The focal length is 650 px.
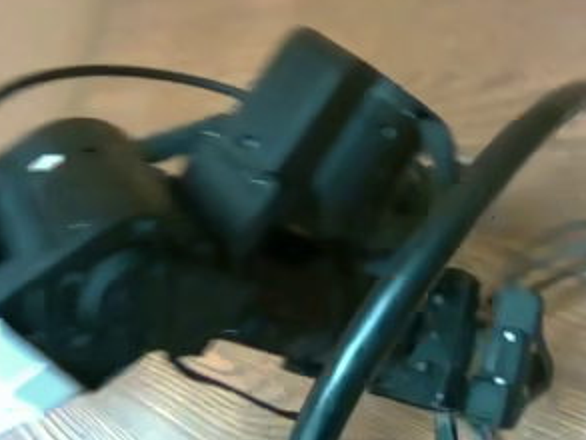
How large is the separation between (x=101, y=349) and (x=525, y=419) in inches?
11.99

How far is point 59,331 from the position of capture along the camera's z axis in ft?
0.650

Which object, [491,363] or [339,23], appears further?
[339,23]

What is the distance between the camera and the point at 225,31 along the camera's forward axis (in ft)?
2.429

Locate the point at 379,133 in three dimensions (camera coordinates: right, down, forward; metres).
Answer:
(0.031, -0.031, 0.238)

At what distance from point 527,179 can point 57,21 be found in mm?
692

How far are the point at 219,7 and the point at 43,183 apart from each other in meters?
0.599

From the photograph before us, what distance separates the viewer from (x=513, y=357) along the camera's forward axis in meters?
0.291

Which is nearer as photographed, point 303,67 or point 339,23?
point 303,67

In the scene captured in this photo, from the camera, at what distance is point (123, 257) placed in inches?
7.71

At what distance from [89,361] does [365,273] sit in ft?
0.427

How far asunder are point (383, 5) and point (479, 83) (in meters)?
0.138

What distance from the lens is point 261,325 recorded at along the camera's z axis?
256 millimetres

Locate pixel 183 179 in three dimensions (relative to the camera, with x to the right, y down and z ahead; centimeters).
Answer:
(-4.3, -1.6, 25.6)

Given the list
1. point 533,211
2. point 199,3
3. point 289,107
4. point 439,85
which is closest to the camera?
point 289,107

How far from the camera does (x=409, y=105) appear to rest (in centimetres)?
23.9

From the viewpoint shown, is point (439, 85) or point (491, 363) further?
point (439, 85)

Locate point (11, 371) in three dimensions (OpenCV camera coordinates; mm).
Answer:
(-87, 47, 198)

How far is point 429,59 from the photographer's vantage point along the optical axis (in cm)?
53.4

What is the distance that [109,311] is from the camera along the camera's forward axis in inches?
7.83

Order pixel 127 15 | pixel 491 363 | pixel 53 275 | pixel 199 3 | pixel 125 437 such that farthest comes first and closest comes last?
pixel 127 15
pixel 199 3
pixel 125 437
pixel 491 363
pixel 53 275

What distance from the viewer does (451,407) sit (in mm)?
291

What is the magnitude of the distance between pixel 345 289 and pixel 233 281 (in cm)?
7.0
